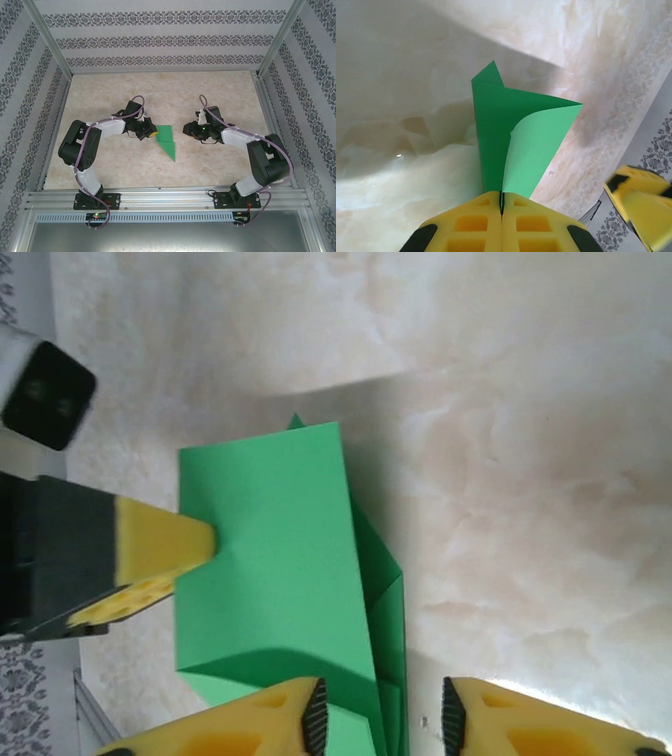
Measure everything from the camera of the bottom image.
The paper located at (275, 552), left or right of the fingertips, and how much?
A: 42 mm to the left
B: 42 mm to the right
A: 42 mm to the left
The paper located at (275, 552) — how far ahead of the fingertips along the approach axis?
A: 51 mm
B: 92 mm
B: 92 mm
